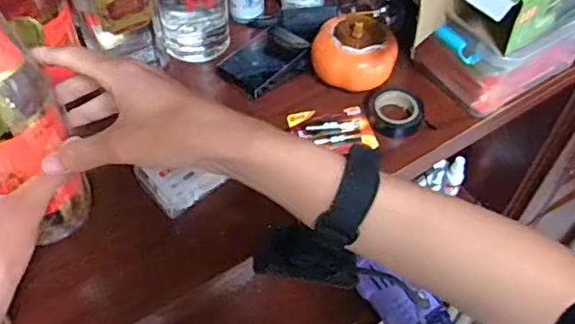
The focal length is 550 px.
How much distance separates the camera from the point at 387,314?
79.6cm

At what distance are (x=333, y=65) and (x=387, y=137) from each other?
0.311 ft

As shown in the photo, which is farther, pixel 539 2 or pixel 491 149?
pixel 491 149

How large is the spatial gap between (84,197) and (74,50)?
0.449 ft

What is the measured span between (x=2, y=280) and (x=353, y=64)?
1.200 feet

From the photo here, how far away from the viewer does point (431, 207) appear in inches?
14.08

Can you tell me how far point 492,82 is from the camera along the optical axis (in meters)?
0.54

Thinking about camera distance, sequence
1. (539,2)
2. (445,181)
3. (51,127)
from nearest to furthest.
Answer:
1. (51,127)
2. (539,2)
3. (445,181)

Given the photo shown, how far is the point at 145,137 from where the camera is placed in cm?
33.6

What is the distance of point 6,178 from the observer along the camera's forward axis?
378mm

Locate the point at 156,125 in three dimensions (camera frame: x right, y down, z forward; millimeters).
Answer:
(-77, -23, 332)

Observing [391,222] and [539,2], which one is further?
[539,2]

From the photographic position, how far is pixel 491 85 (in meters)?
0.55

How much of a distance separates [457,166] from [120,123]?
0.72 meters

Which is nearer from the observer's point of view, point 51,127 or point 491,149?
point 51,127

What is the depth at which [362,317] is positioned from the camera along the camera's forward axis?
86.8cm

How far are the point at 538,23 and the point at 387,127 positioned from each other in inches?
6.90

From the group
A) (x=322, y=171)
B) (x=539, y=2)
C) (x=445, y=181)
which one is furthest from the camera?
(x=445, y=181)

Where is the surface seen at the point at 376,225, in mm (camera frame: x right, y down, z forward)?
(57, 39, 352)

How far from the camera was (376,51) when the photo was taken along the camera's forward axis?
56.3 centimetres

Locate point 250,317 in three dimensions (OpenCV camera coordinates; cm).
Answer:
(-5.6, 24.0, 89.5)

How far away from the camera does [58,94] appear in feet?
1.34

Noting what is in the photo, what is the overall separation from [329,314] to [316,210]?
57.7 cm
